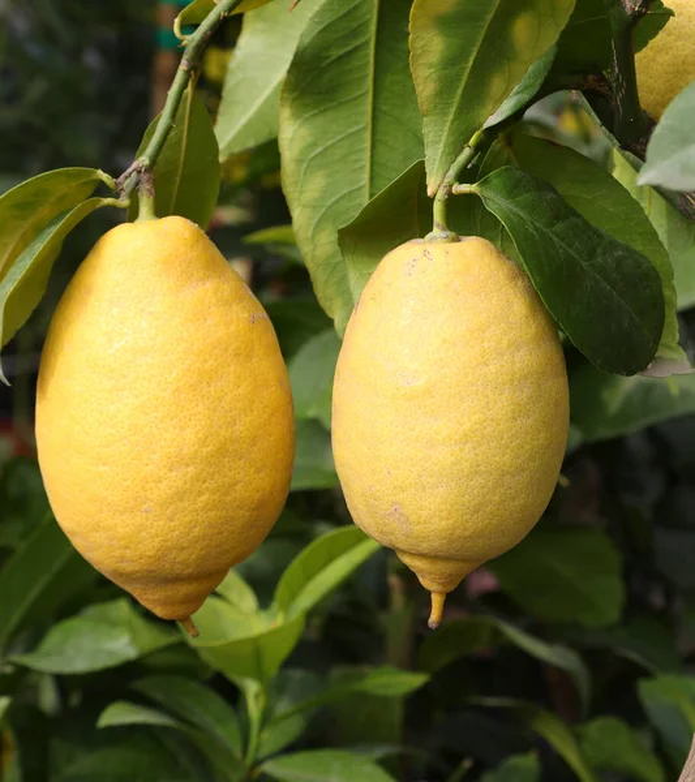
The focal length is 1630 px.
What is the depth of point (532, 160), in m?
0.421
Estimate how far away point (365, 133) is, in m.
0.439
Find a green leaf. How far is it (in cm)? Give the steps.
Pixel: (609, 219)
Edge pixels: (518, 133), (690, 370)
Size in the image = √((690 − 518)² + (370 − 133)²) = 293 px
Physical size ≈ 7.4 cm
Distance from the camera = focal length × physical size ÷ size in the image = 1630 × 7.4 ÷ 293 = 41.2 cm
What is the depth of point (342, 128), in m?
0.439
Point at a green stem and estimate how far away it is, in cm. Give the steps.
Pixel: (449, 187)
Edge pixels: (432, 239), (479, 130)
Size in the image = √((479 − 432)² + (239 − 130)²) = 119 px
Physical size ≈ 2.8 cm
Distance from the camera = focal length × physical size ÷ size in the image = 1630 × 2.8 ÷ 119 = 38.4 cm
